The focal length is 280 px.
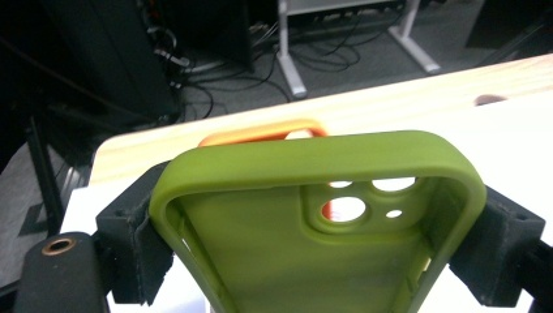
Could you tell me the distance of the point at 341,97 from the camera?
1.373 feet

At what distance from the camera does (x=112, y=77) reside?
1.070 metres

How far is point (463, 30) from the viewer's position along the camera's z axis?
5.558 ft

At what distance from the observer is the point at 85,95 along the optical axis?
1092 mm

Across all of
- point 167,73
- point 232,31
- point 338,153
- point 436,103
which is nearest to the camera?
point 338,153

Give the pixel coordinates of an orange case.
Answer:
(261, 132)

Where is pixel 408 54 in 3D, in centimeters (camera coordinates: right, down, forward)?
(74.6, -56.7, 156.6)

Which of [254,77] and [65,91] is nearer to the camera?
[65,91]

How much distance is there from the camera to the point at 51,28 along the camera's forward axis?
3.113 ft

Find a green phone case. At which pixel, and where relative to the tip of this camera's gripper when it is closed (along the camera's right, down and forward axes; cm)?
(261, 254), offset (-1.5, 2.4, -2.5)

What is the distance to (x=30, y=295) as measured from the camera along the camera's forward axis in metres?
0.049

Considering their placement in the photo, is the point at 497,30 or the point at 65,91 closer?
the point at 65,91

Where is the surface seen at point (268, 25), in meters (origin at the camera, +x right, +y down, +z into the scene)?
(-0.045, -0.820, 1.772)

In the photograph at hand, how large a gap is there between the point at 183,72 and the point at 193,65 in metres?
0.101

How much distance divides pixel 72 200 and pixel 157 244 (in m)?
0.294

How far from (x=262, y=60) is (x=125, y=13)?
2.631ft

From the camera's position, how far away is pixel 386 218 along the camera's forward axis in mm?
80

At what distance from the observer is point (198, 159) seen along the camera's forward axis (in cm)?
6.7

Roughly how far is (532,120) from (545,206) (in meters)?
0.127
